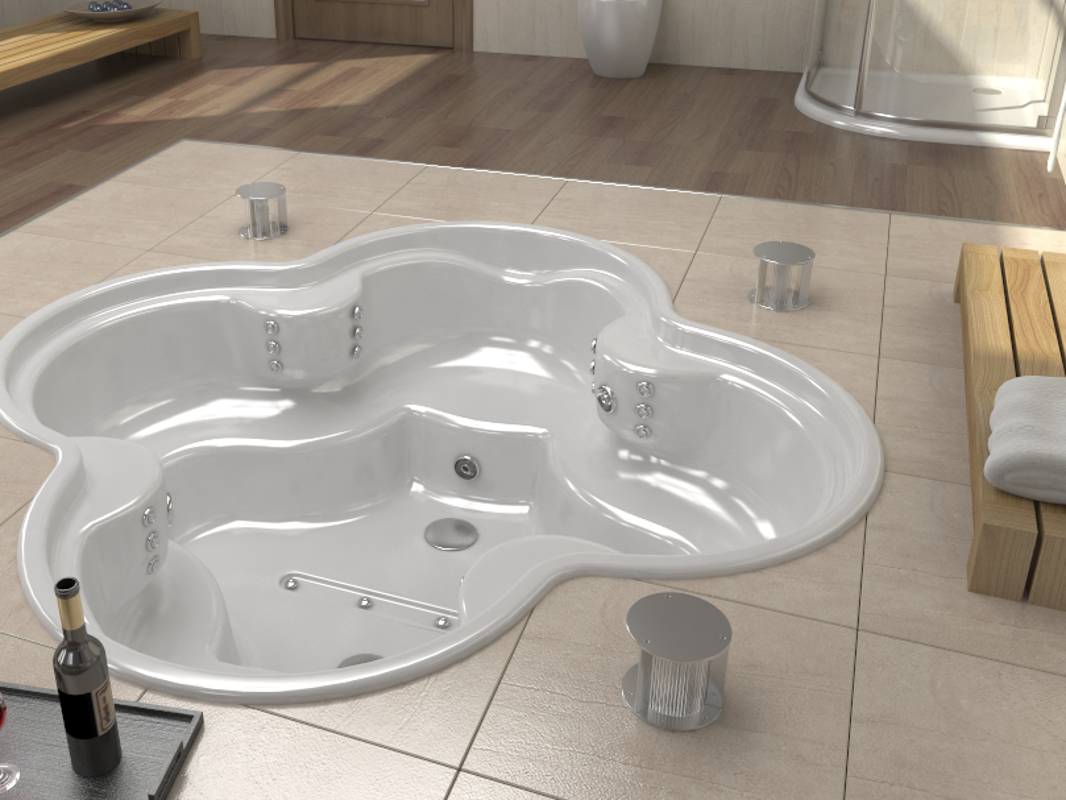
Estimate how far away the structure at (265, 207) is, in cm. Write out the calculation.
Opposite edges: (261, 181), (261, 239)
Real span ~ 17.5 cm
Span in the image = 239 - 181 = 58 px
Focal length ~ 1170 px
Depth = focal length * real span / span in the image = 1170 * 17.5 / 58 = 353.0 cm
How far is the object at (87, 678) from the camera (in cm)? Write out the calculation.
Opposite edges: (65, 578), (100, 777)
Real span ~ 27.6 cm
Span in the image = sqrt((100 - 65)**2 + (777 - 578)**2) = 202 px
Depth = focal length * real span / span in the image = 1170 * 27.6 / 202 = 159.9 cm
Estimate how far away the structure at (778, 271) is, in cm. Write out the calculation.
Opposite edges: (782, 241), (782, 310)
Real span ~ 17.7 cm
Span in the image = 310 - 241 = 69 px
Depth = focal length * real span / span in the image = 1170 * 17.7 / 69 = 300.1 cm
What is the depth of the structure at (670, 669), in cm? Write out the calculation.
Opposite edges: (676, 592), (676, 730)
Real span ~ 20.4 cm
Span in the image = 730 - 592 = 138 px
Depth = focal length * real span / span in the image = 1170 * 20.4 / 138 = 173.0 cm
